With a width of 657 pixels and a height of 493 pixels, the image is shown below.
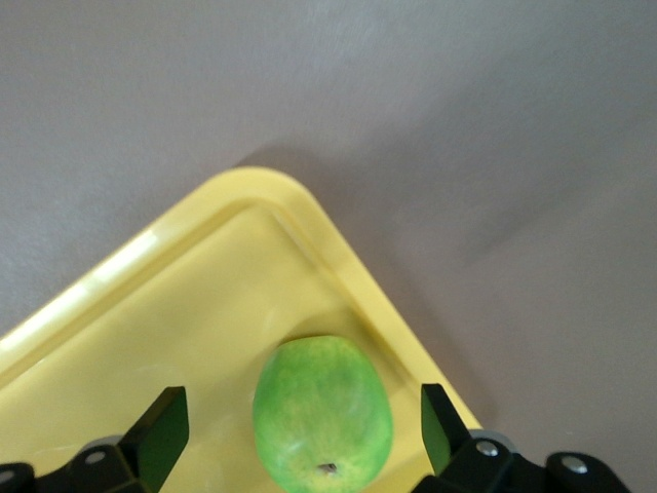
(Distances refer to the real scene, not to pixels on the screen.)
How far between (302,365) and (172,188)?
0.12m

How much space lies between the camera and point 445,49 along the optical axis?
8.13 inches

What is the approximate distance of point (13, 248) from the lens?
21.6cm

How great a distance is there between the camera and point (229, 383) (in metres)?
0.26

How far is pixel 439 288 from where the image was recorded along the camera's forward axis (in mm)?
251

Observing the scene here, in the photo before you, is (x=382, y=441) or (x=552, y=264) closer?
(x=382, y=441)

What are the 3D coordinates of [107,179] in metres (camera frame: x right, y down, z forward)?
(-0.119, -0.037, 0.210)

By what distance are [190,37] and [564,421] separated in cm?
35.5

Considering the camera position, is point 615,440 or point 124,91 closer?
point 124,91

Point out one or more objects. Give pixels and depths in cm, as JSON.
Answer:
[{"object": "apple", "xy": [323, 411], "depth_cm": 19.0}]

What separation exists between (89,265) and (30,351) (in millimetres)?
53

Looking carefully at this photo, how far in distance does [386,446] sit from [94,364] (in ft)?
0.59

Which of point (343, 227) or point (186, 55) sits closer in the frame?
point (186, 55)

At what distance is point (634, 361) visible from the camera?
11.23 inches

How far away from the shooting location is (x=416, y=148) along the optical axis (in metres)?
0.22

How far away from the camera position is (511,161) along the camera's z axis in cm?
22.9

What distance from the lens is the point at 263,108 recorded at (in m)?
0.21

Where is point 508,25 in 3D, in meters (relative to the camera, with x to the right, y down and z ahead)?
(0.093, -0.117, 0.206)
